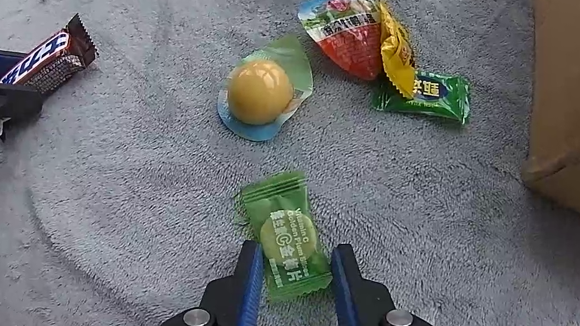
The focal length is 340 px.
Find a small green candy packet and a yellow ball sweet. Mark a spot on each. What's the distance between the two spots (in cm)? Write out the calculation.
Small green candy packet: at (277, 202), depth ≈ 12.8 cm
Yellow ball sweet: at (258, 94), depth ≈ 13.2 cm
Gap across the image ≈ 4.2 cm
Depth gap = 13.2 − 12.8 = 0.4 cm
Distance = √(gap across the image² + depth gap²) = √(4.2² + 0.4²) = 4.2 cm
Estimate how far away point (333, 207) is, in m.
0.13
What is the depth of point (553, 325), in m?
0.11
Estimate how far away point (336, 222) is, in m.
0.13
